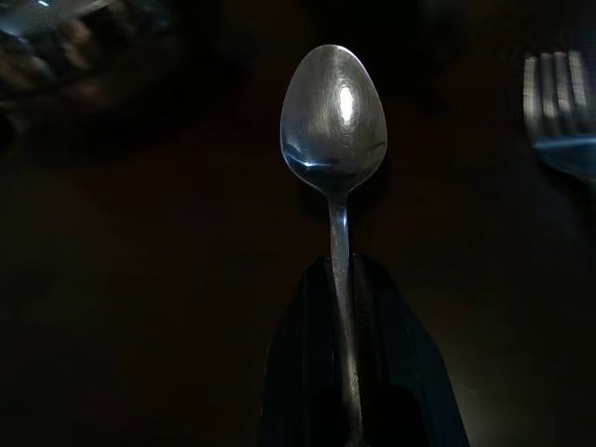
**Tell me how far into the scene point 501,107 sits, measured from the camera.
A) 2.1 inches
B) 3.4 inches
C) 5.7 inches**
C

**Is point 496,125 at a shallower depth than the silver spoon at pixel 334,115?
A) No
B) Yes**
A

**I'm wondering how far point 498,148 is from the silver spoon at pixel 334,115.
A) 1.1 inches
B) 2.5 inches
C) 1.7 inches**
B

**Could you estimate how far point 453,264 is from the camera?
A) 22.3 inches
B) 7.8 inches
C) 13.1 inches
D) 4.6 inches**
D

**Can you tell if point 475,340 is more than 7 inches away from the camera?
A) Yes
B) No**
B

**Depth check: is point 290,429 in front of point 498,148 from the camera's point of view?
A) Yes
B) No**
A

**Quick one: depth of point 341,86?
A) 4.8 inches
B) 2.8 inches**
A

